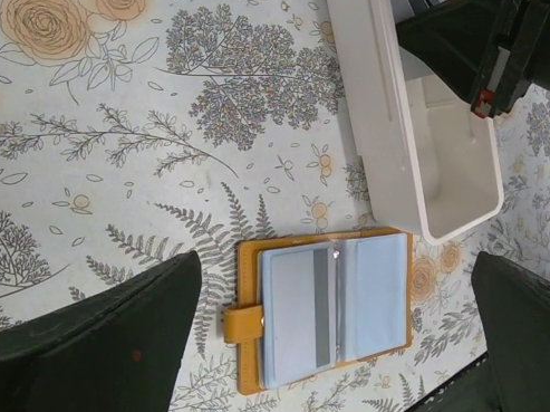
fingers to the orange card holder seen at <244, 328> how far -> roughly 17.9 centimeters
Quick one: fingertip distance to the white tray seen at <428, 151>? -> roughly 28.4 centimeters
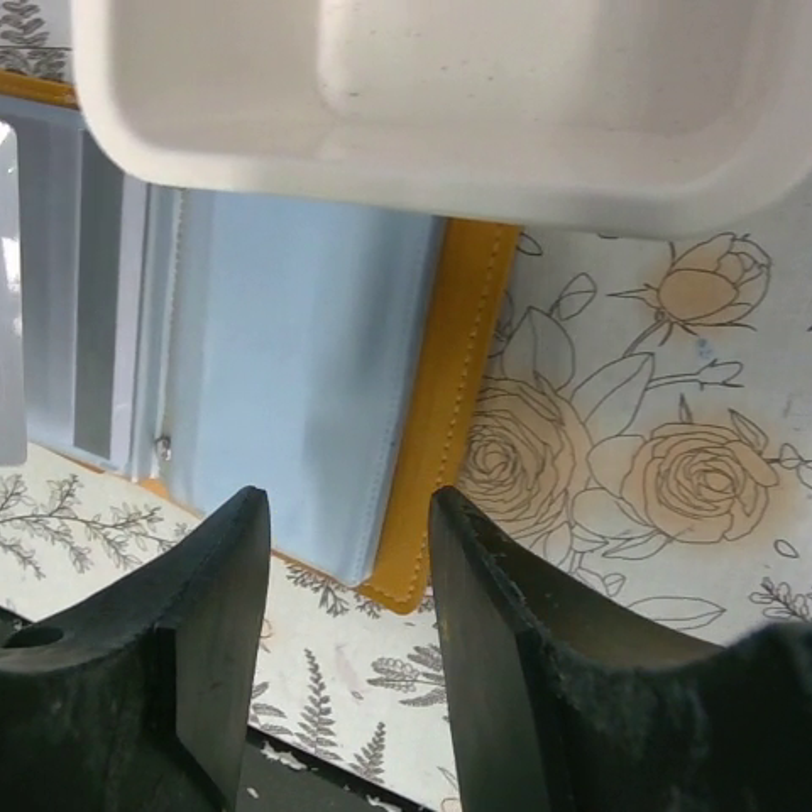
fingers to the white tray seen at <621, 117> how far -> roughly 8.8 centimeters
